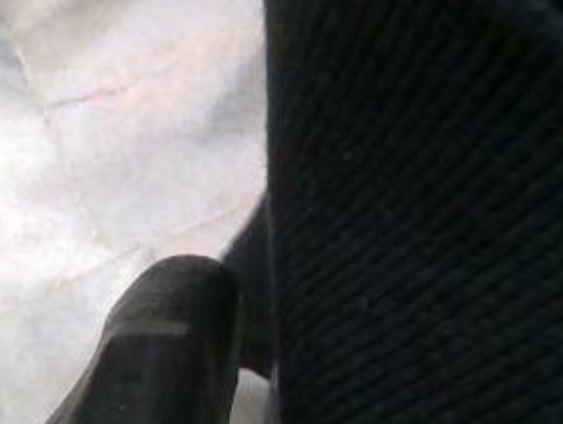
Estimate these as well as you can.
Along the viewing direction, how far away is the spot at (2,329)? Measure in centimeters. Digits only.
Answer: 79.7
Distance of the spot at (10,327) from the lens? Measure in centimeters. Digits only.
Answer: 79.9
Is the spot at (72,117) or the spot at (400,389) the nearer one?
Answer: spot at (400,389)
